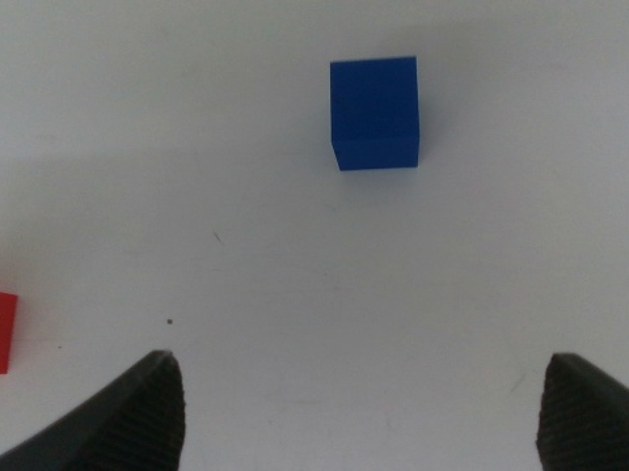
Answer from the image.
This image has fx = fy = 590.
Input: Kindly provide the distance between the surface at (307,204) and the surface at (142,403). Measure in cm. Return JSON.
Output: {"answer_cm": 28.8}
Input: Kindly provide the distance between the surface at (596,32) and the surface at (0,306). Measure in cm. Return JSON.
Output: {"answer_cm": 41.6}
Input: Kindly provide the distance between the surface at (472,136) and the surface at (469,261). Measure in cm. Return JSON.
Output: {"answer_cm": 8.0}
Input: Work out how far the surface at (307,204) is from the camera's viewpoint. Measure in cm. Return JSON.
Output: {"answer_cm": 38.0}
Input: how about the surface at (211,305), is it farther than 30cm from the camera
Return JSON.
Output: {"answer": true}
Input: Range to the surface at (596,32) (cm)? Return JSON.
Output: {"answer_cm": 37.5}
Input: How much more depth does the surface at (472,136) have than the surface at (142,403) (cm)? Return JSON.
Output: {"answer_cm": 27.7}
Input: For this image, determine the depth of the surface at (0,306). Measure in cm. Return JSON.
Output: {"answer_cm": 38.1}
